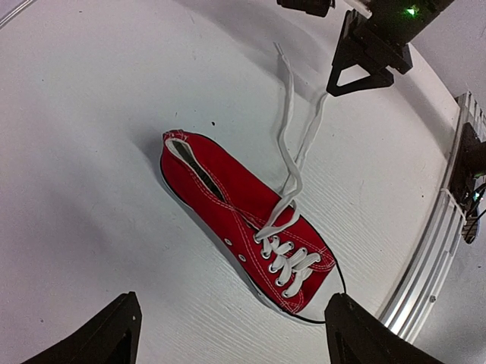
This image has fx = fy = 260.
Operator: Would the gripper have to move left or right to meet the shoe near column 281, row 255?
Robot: right
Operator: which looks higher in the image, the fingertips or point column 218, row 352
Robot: the fingertips
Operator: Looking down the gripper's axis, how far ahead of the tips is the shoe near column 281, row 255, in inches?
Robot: ~4.4 in
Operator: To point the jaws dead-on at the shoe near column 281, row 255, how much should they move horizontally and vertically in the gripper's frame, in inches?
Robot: right: 1.6 in, down: 3.0 in
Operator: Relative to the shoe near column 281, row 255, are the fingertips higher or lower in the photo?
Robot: lower
